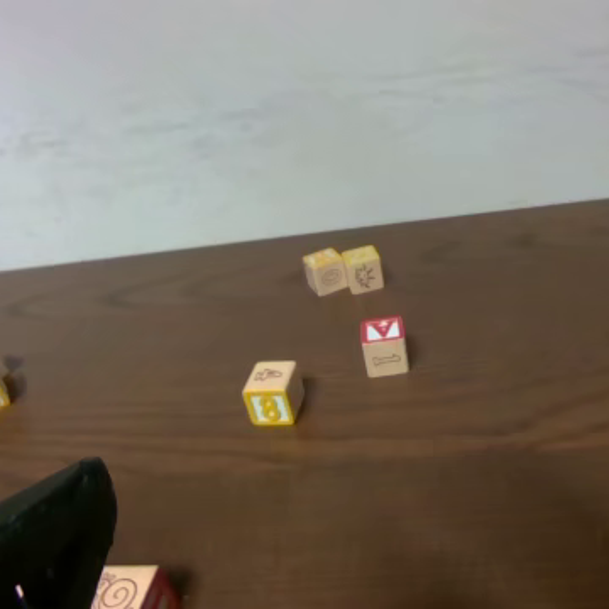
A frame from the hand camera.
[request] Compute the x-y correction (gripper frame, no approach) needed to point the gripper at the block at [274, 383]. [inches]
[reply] Left 2.6 in, then down 4.8 in.
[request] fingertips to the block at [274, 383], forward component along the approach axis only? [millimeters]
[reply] About 227 mm.
